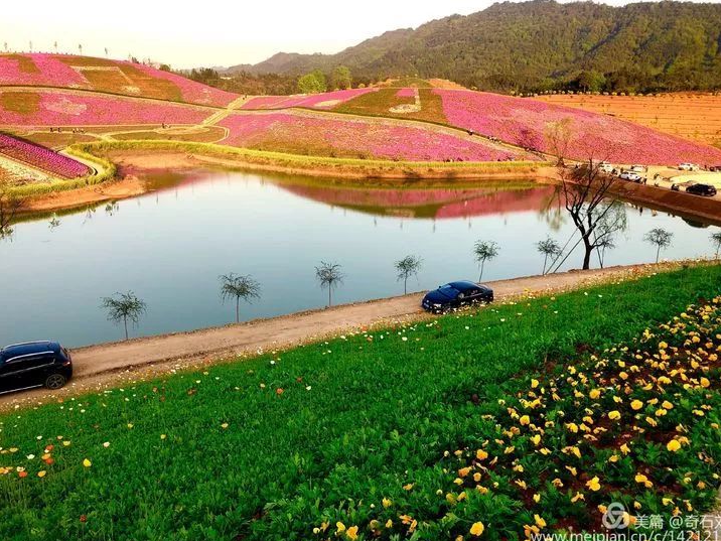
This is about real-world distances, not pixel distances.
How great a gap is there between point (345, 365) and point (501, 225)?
43358mm

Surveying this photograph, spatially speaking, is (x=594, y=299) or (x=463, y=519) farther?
(x=594, y=299)

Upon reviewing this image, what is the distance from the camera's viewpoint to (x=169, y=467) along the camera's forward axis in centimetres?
891

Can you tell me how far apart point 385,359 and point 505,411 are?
601 centimetres

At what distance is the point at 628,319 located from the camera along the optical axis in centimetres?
1314

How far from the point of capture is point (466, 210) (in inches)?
2369

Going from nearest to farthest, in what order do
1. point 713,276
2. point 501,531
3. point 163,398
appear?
point 501,531 < point 163,398 < point 713,276

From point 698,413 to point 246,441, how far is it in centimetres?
873

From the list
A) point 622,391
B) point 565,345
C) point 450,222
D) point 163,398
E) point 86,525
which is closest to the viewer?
point 86,525

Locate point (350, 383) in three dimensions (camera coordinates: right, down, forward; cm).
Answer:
(-28, 329, 1276)

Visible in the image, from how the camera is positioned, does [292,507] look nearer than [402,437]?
Yes

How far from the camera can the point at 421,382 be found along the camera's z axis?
460 inches

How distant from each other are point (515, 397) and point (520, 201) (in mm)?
61484

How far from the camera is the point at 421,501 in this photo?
6.72 metres

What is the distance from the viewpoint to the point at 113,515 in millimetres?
7590

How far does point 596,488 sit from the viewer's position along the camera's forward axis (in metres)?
6.10

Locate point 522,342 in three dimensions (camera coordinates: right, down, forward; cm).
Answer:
(484, 214, 1308)

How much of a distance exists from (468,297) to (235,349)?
1400 centimetres

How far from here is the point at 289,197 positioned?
6334cm

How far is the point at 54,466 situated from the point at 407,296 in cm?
2382

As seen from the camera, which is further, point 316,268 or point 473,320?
point 316,268

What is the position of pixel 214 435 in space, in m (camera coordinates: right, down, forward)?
(-3.44, 3.90, 10.34)

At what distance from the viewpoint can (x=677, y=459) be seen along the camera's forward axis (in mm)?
6789
